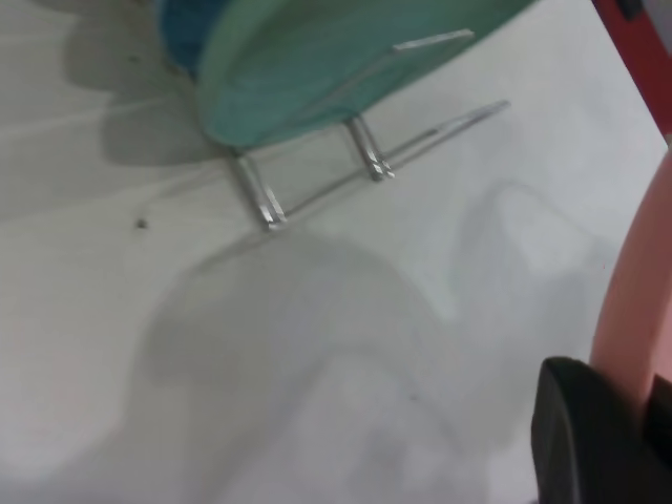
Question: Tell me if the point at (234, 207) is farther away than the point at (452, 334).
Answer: No.

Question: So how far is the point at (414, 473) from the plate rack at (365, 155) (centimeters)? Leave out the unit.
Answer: 17.6

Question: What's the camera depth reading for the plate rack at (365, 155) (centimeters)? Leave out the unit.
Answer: 37.1

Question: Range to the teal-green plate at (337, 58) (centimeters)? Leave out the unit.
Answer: 25.0

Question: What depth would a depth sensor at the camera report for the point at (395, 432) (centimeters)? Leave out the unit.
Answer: 33.2

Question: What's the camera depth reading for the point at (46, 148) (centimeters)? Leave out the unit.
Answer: 26.2

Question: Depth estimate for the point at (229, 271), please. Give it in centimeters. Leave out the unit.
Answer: 29.8

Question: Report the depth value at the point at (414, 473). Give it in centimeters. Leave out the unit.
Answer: 33.3

